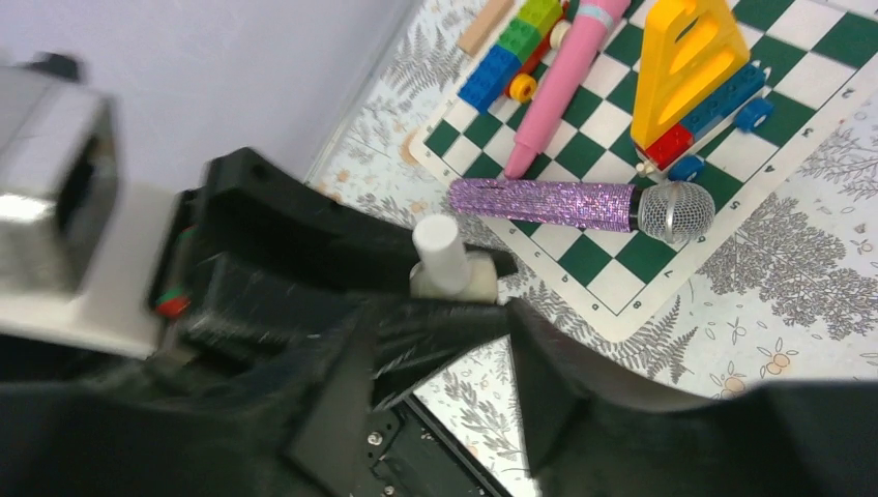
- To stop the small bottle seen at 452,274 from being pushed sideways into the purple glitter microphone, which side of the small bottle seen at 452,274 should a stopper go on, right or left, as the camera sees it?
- right
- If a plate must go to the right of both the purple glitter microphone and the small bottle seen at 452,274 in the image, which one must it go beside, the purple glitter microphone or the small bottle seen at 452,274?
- the purple glitter microphone
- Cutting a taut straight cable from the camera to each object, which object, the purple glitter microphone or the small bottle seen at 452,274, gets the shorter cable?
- the small bottle
